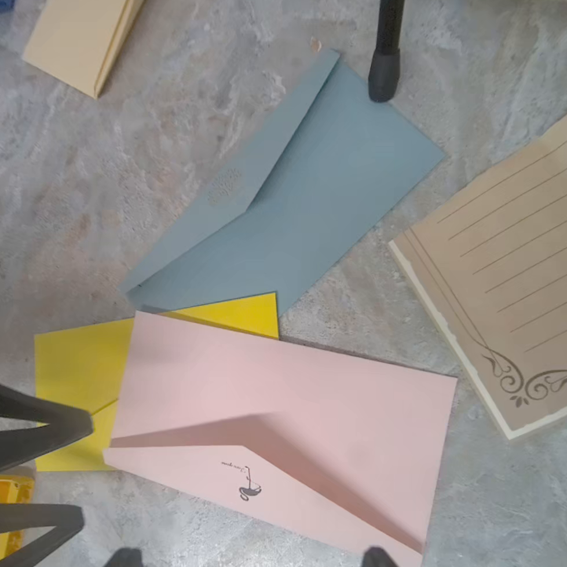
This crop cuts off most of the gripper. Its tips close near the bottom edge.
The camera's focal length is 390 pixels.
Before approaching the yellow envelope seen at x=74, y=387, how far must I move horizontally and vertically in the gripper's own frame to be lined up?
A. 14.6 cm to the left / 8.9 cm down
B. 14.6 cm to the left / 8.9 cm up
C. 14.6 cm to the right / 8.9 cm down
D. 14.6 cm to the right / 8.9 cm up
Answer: A. 14.6 cm to the left / 8.9 cm down
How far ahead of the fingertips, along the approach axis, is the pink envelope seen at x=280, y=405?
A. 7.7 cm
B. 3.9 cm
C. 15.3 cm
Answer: C. 15.3 cm
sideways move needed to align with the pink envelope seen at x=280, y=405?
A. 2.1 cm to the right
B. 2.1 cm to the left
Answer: A. 2.1 cm to the right
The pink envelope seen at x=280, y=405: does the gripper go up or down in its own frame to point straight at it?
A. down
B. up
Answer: A. down
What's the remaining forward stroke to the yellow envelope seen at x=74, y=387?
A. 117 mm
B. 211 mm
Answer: B. 211 mm
